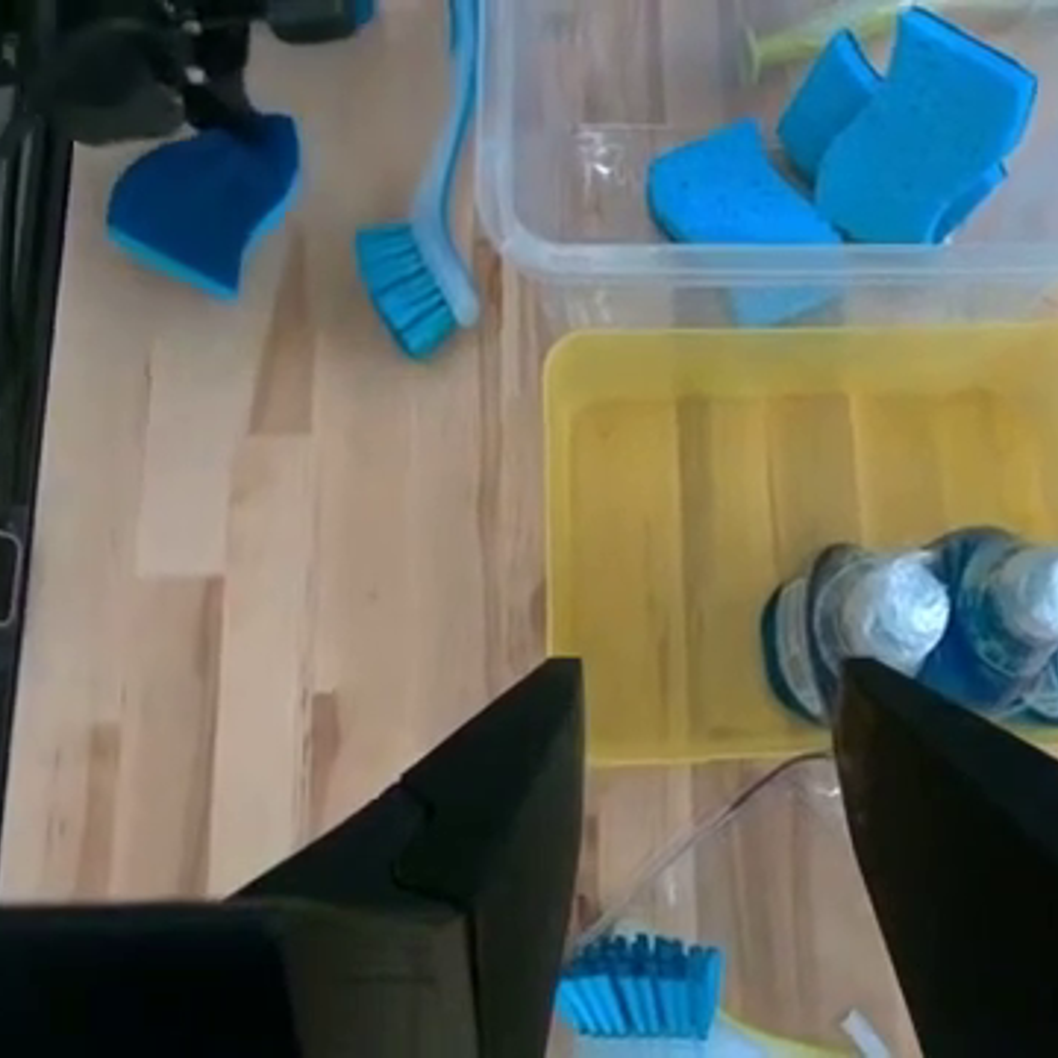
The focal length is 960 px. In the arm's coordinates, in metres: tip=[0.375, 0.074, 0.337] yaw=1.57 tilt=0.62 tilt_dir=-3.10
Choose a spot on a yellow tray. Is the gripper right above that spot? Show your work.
Yellow tray: at (753, 445)
Going straight down, the gripper lands at: (676, 761)
Gap right in the picture ≈ 0.040 m
Gap up in the picture ≈ 0.153 m
Picture right, in the arm's axes = (cos(yaw), sin(yaw)) = (cos(1.57), sin(1.57)) = (0.001, 1.000)
Picture up, in the arm's axes = (-sin(yaw), cos(yaw)) = (-1.000, 0.001)
Move = gap right × picture right + gap up × picture up = 0.040 × (0.001, 1.000) + 0.153 × (-1.000, 0.001) = (-0.153, 0.040) m
Goal = tip + move = (0.375, 0.074) + (-0.153, 0.040) = (0.222, 0.114) m
Length of the move = √((-0.153)² + 0.040²) = 0.158 m
Lined up (within 0.02 m)? 0.158 ≥ 0.02, so no
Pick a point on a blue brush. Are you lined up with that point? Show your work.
Blue brush: at (415, 274)
Going straight down, the gripper lands at: (676, 761)
Gap right in the picture ≈ -0.125 m
Gap up in the picture ≈ 0.226 m
Picture right, in the arm's axes = (cos(yaw), sin(yaw)) = (cos(1.57), sin(1.57)) = (0.001, 1.000)
Picture up, in the arm's axes = (-sin(yaw), cos(yaw)) = (-1.000, 0.001)
Move = gap right × picture right + gap up × picture up = -0.125 × (0.001, 1.000) + 0.226 × (-1.000, 0.001) = (-0.226, -0.125) m
Goal = tip + move = (0.375, 0.074) + (-0.226, -0.125) = (0.149, -0.051) m
Length of the move = √((-0.226)² + (-0.125)²) = 0.258 m
Lined up (within 0.02 m)? 0.258 ≥ 0.02, so no
